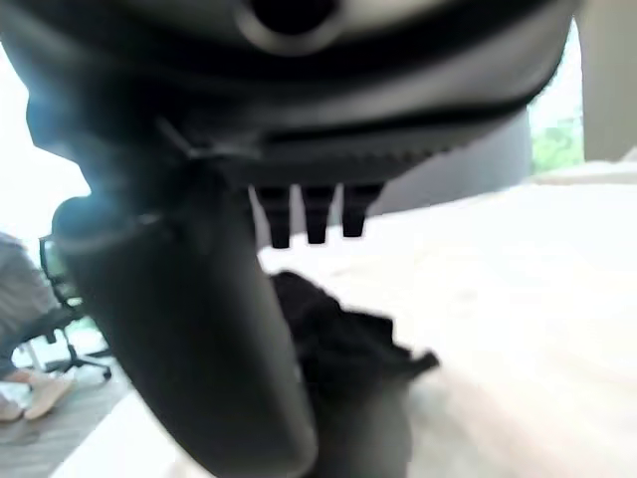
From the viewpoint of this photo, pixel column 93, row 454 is 22.5 cm away.
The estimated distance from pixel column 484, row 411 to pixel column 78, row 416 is 199.8 cm.
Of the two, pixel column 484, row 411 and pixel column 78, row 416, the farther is pixel column 78, row 416.
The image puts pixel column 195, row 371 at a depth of 7.8 cm.
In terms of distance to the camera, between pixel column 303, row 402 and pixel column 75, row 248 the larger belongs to pixel column 303, row 402.
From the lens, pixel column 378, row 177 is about 8.3 cm away.
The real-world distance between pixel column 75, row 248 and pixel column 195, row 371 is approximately 4.0 cm.
